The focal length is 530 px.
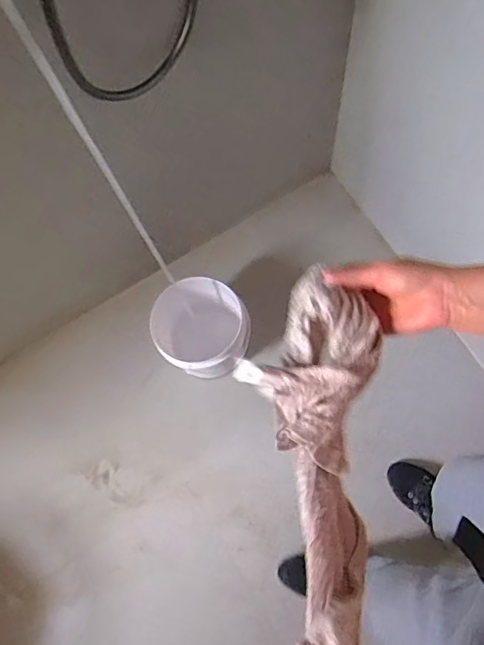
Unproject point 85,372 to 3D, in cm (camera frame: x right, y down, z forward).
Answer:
(-38.3, 12.8, 136.6)

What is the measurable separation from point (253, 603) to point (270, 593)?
4.6 centimetres

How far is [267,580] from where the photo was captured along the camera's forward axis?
121.3cm

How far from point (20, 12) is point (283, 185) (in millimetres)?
834

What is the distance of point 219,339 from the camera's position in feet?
4.502

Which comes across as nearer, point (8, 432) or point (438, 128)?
point (438, 128)

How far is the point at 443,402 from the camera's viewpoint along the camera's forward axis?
4.234ft

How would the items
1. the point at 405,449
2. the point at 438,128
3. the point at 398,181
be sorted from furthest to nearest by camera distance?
the point at 405,449
the point at 398,181
the point at 438,128

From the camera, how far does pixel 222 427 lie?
53.10 inches

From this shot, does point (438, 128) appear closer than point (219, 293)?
Yes

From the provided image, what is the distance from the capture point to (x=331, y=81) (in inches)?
44.84

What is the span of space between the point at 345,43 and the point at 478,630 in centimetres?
102.4

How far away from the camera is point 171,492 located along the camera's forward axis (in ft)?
4.309

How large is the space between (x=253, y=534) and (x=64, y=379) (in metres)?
0.599

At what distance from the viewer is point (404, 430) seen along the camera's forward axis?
1304 millimetres

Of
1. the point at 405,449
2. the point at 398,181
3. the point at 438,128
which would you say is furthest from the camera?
the point at 405,449

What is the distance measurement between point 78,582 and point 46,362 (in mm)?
533

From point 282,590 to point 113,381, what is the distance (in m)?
0.644

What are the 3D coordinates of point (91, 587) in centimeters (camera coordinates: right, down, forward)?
(-35.5, 63.7, 130.1)

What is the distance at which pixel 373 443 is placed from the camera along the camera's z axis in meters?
1.306

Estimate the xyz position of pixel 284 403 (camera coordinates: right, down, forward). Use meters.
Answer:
(0.040, 0.075, 0.485)

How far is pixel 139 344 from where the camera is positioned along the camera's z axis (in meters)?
1.372

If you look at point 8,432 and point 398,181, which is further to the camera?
point 8,432
